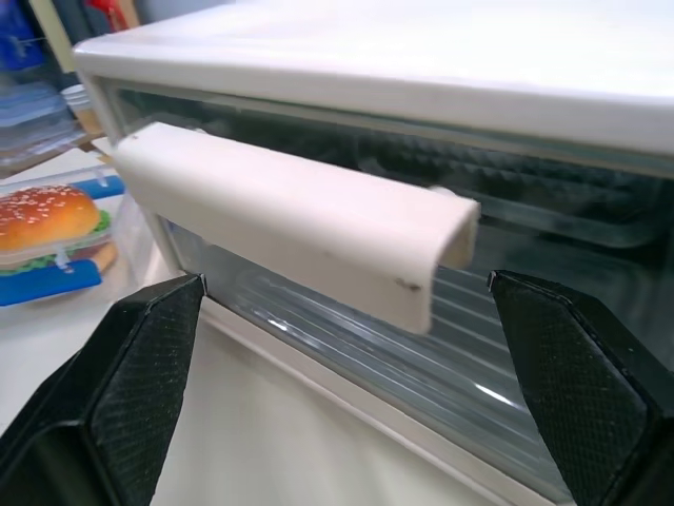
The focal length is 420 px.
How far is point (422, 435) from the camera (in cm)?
18.4
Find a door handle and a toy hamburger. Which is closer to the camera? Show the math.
Door handle: at (294, 227), depth: about 10.6 cm
Toy hamburger: at (46, 221), depth: about 33.1 cm
Depths: 10.6 < 33.1
Closer to the camera: door handle
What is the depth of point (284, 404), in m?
0.24
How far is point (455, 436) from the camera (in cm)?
18.1
